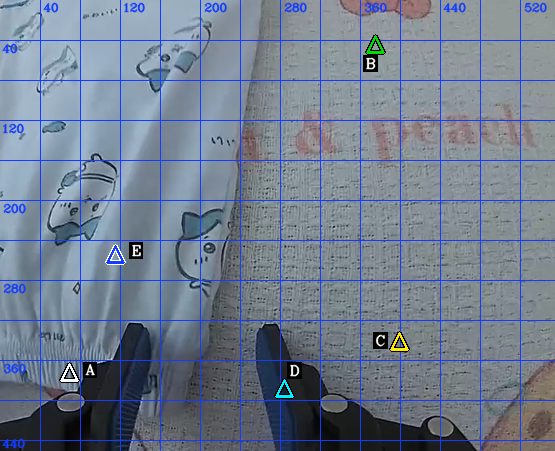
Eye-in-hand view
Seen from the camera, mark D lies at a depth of 8.5 cm.
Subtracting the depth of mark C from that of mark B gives 3.8 cm.
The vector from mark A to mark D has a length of 9.4 cm.
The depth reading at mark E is 12.3 cm.
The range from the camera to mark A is 12.1 cm.
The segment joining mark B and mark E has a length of 15.1 cm.
